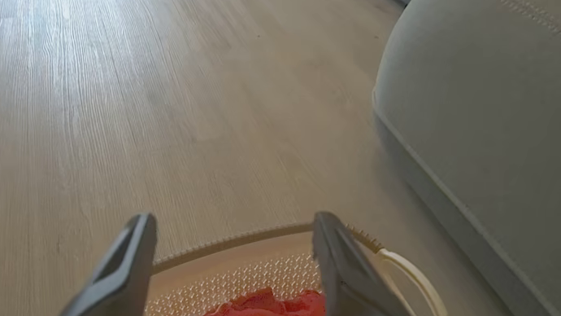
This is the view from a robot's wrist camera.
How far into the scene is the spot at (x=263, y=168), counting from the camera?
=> 69.6cm
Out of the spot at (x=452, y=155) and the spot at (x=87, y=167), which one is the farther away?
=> the spot at (x=87, y=167)
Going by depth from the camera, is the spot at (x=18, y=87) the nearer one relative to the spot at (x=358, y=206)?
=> no
